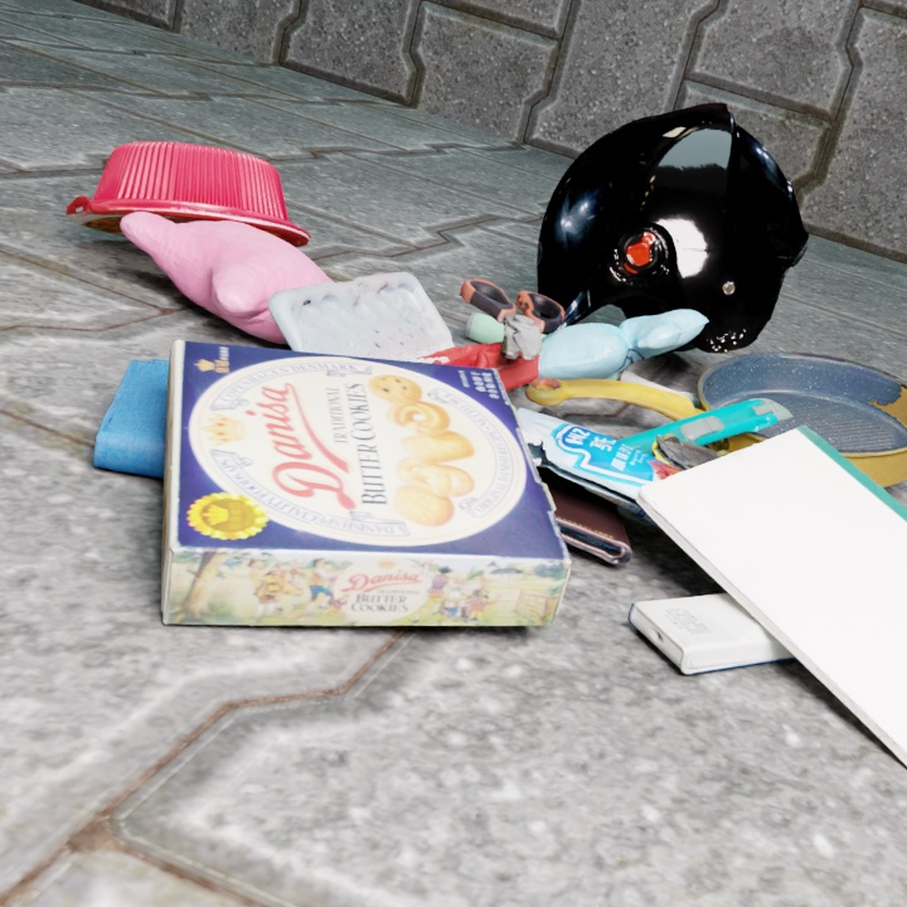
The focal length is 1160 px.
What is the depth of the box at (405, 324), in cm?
83.8
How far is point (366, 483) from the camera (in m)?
0.56
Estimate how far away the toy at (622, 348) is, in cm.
95.1
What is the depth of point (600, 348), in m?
1.01
